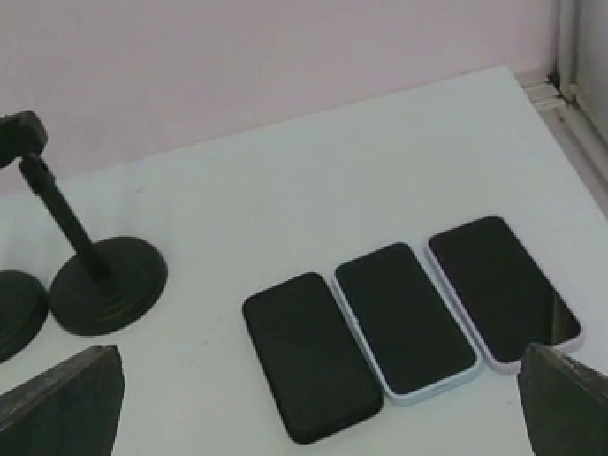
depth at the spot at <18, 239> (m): 0.729
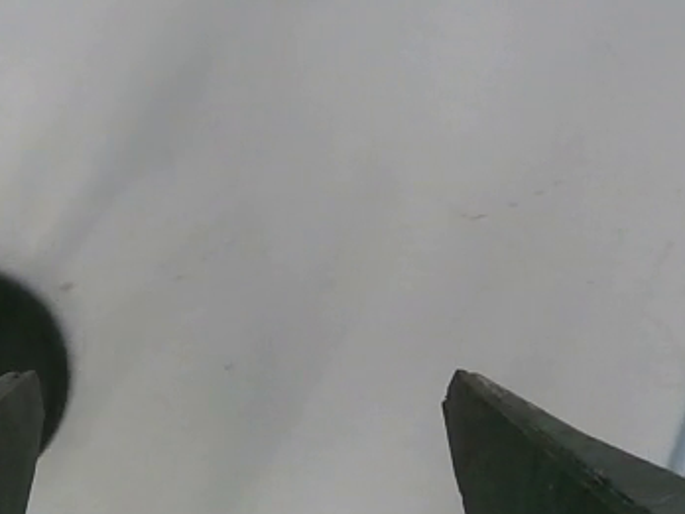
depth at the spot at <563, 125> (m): 0.425
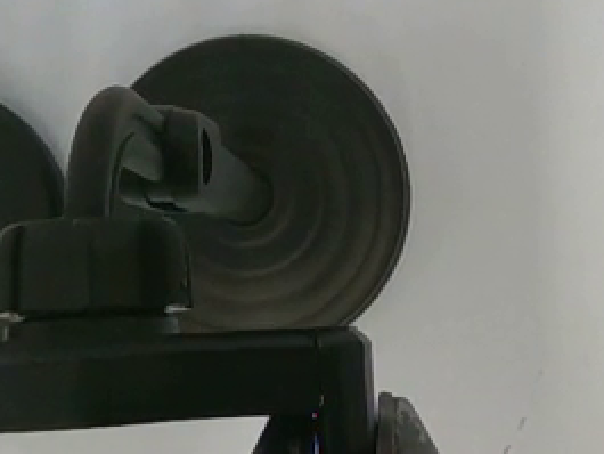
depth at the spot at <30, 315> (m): 0.119
